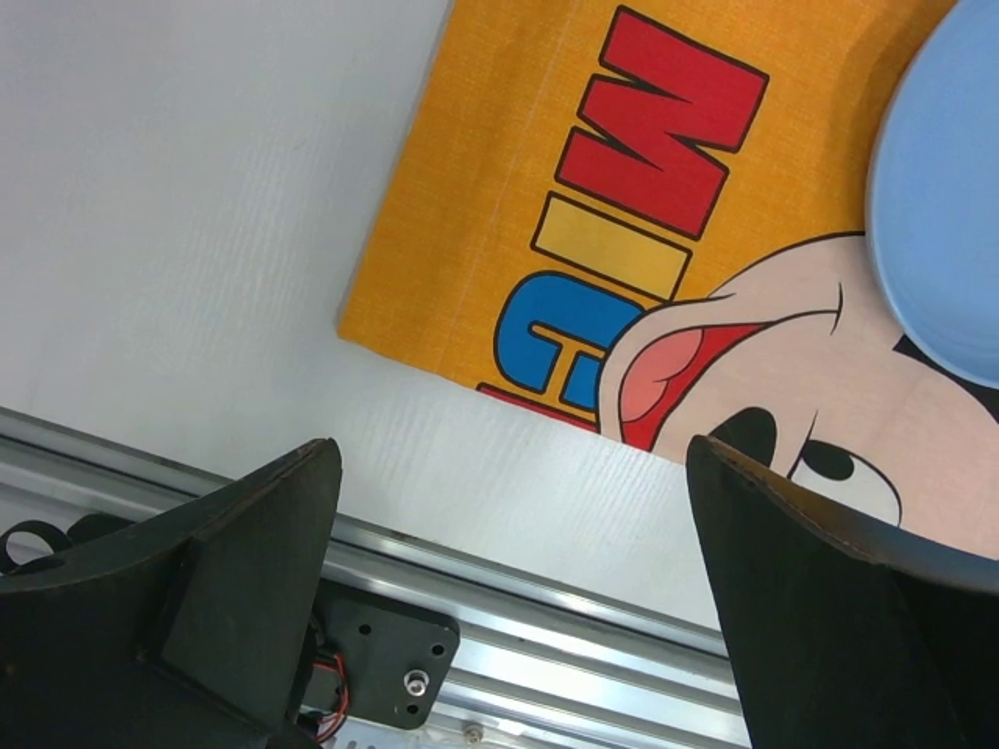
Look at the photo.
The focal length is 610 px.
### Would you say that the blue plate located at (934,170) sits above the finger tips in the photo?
yes

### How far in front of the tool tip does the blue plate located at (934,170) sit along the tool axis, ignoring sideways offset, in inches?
6.8 inches

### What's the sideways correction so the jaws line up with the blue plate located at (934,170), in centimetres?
19.4 centimetres right

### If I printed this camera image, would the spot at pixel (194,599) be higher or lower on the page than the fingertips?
lower

